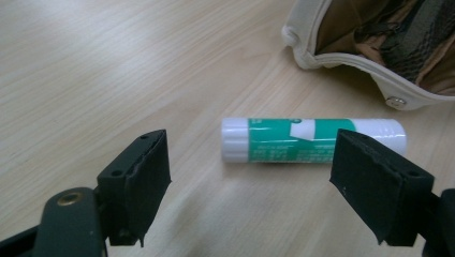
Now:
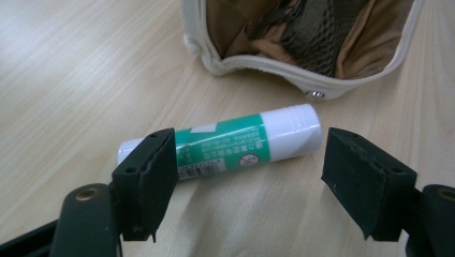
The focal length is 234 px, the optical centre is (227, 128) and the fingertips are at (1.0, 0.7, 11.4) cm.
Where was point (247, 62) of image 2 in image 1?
[346, 60]
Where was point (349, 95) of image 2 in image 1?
[419, 112]
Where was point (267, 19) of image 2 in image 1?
[366, 30]
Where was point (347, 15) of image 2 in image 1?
[435, 41]
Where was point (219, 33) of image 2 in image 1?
[328, 31]
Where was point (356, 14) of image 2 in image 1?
[438, 46]
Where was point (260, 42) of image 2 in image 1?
[362, 45]
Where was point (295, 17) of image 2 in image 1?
[398, 32]
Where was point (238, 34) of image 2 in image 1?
[345, 35]
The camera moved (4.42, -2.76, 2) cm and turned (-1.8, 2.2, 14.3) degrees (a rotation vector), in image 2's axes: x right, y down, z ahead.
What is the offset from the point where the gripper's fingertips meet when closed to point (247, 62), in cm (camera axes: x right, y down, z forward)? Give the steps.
Match in image 1: (346, 60)
Lens distortion: small
With the camera's turn undone = (346, 60) rotated by (1.8, -2.2, -14.3) degrees = (315, 27)
Shift in x = 315 - 247 = 68 px
Pixels from centre = 315 - 227 = 88 px
Depth = (focal length * move right - pixels from centre * move ahead) / shift = (234 * 4.42 - 88 * 2) / 68 = (1034.28 - 176) / 68 = 858.28 / 68 = 12.6 cm
Right of the camera = (x - centre x) * depth / focal length = (247 - 227) * 12.6 / 234 = 1.1 cm
Down from the camera = (y - centre y) * depth / focal length = (62 - 128) * 12.6 / 234 = -3.6 cm
From the fingertips = (right, down, depth) - fingertips = (1.1, -3.6, 12.6) - (1.0, 0.7, 11.4) = (0.1, -4.3, 1.2) cm
Would closing now pinch that exact spot? no
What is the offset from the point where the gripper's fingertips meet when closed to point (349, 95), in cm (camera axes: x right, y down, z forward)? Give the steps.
Match in image 1: (419, 112)
Lens distortion: small
With the camera's turn undone = (419, 112) rotated by (1.8, -2.2, -14.3) degrees = (395, 60)
Shift in x = 395 - 349 = 46 px
Pixels from centre = 395 - 227 = 168 px
Depth = (focal length * move right - pixels from centre * move ahead) / shift = (234 * 4.42 - 168 * 2) / 46 = (1034.28 - 336) / 46 = 698.28 / 46 = 15.2 cm
Right of the camera = (x - centre x) * depth / focal length = (349 - 227) * 15.2 / 234 = 7.9 cm
Down from the camera = (y - centre y) * depth / focal length = (95 - 128) * 15.2 / 234 = -2.1 cm
From the fingertips = (right, down, depth) - fingertips = (7.9, -2.1, 15.2) - (1.0, 0.7, 11.4) = (6.9, -2.8, 3.8) cm
Would closing now pinch that exact spot? no
